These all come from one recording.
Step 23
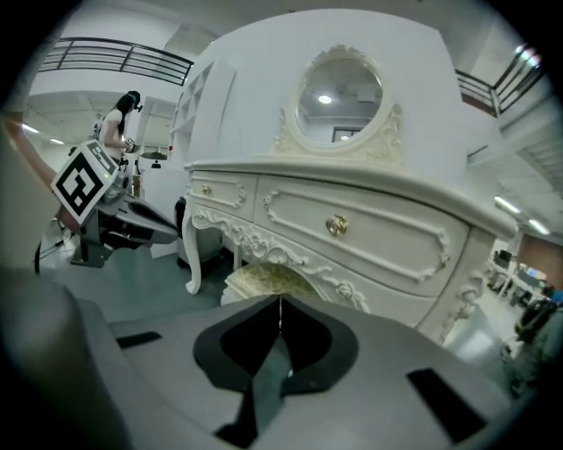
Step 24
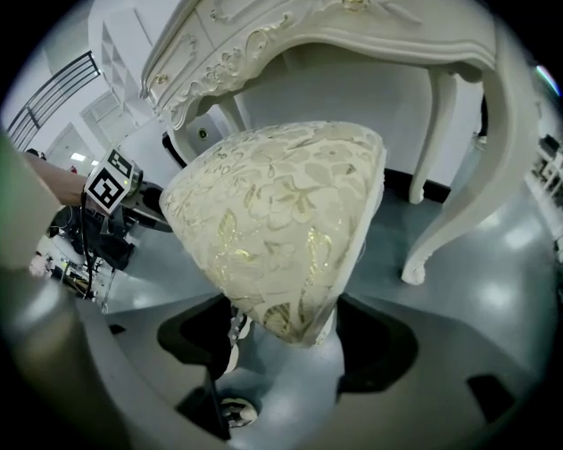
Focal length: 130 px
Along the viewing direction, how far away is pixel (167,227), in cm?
It's 21.3 cm away.

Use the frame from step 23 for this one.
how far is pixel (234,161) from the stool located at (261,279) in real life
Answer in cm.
Somewhere around 34.5 cm.

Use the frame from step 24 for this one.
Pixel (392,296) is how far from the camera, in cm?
33.4 cm, roughly.

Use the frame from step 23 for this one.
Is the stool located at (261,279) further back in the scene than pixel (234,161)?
Yes

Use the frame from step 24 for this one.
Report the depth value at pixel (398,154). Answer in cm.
43.8 cm from the camera.

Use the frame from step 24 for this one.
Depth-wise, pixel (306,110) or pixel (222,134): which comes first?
Pixel (306,110) is closest.

